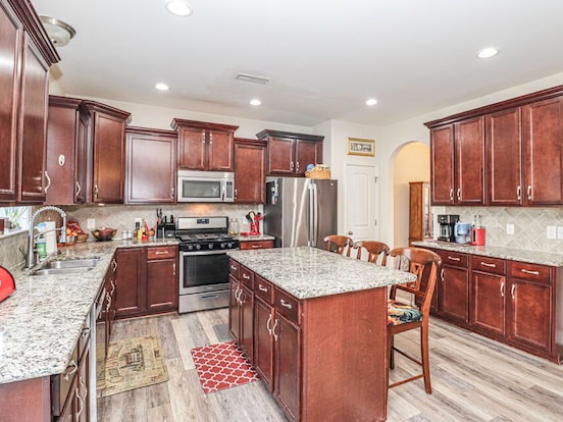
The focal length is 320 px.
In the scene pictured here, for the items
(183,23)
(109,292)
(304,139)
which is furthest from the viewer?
(304,139)

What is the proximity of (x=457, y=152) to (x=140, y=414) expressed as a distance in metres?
4.05

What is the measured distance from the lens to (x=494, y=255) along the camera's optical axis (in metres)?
3.17

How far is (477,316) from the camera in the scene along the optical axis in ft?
11.0

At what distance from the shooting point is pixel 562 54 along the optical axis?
9.11ft

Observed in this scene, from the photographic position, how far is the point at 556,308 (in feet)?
8.98

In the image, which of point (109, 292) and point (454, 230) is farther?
point (454, 230)

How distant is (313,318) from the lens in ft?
5.83

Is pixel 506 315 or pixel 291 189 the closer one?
pixel 506 315

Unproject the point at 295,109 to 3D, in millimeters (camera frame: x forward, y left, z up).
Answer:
(4525, -197, 1435)

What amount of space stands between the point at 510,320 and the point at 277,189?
3.05 metres

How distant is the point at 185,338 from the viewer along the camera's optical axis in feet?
10.9

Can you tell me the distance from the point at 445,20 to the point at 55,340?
9.72 feet

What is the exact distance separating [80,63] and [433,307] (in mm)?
4624

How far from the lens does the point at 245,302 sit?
8.64ft

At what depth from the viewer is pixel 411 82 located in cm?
345

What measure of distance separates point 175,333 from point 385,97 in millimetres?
3677

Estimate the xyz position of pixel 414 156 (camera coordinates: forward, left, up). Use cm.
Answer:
(665, -278, 114)

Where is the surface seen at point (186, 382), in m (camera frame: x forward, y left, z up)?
(2.52, 0.75, -1.35)

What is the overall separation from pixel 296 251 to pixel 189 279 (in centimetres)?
170

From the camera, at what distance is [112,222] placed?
430cm

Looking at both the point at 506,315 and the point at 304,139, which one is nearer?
the point at 506,315

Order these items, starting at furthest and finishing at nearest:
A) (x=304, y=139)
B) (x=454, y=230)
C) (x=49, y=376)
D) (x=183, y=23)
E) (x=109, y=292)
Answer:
(x=304, y=139) → (x=454, y=230) → (x=109, y=292) → (x=183, y=23) → (x=49, y=376)
